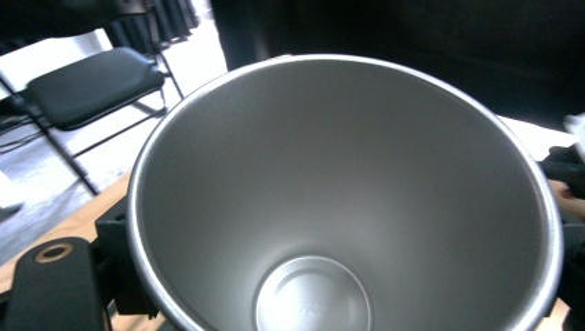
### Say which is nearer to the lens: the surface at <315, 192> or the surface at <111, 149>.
The surface at <315, 192>, it seems.

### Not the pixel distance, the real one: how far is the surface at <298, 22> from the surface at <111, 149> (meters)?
About 1.05 m, straight-line.

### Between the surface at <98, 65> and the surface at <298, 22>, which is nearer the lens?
That would be the surface at <98, 65>.

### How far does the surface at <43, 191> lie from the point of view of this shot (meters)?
I'd estimate 1.23 m.

